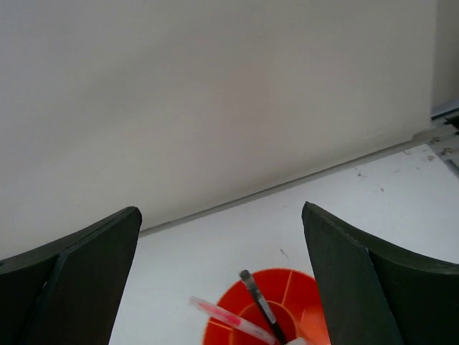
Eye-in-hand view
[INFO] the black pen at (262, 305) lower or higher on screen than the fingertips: Lower
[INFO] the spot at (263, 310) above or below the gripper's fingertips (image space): Below
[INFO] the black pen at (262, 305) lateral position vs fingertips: Right 0.034 metres
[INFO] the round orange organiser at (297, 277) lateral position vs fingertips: Right 0.076 metres
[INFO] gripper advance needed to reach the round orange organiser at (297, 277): 0.026 metres
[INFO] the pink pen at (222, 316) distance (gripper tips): 0.143 metres
